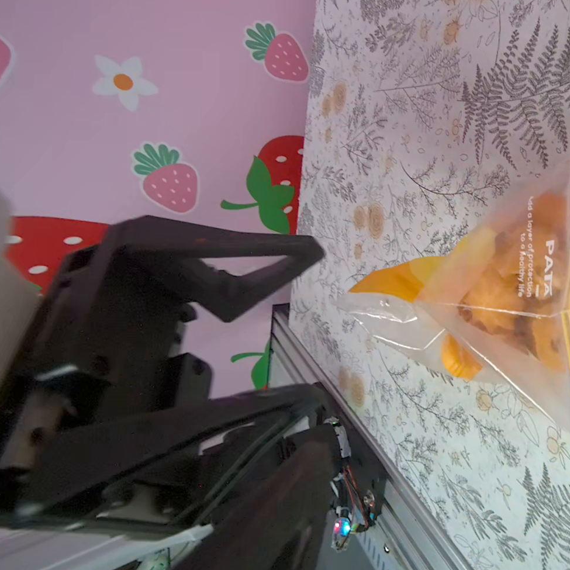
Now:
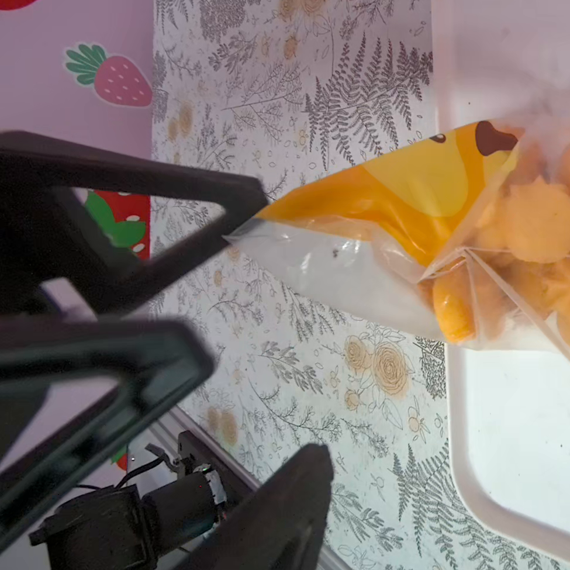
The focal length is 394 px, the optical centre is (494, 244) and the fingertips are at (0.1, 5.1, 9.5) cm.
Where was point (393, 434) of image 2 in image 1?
[527, 447]
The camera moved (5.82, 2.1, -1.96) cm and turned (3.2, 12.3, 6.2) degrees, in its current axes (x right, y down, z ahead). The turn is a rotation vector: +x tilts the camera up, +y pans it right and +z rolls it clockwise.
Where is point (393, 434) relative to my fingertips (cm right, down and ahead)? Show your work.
Match in image 1: (527, 447)
Lens distortion: small
Corrected for the turn = (527, 447) rotated by (-3.2, -12.3, -6.2) degrees = (466, 475)
Parallax in x = 466 − 393 = 73 px
Pixels from centre = 466 − 494 = -28 px
Depth = (focal length × move right − pixels from centre × move ahead) ÷ parallax = (394 × 5.82 − (-28) × (-1.96)) ÷ 73 = (2293.08 − 54.88) ÷ 73 = 2238.2 ÷ 73 = 30.7 cm
Right of the camera ≈ -7.9 cm
Down from the camera ≈ 13.8 cm
From the fingertips = (right, down, depth) − fingertips = (-7.9, 13.8, 30.7) − (0.1, 5.1, 9.5) = (-8.0, 8.7, 21.2) cm
If I closed now, would that point be between the fingertips? no
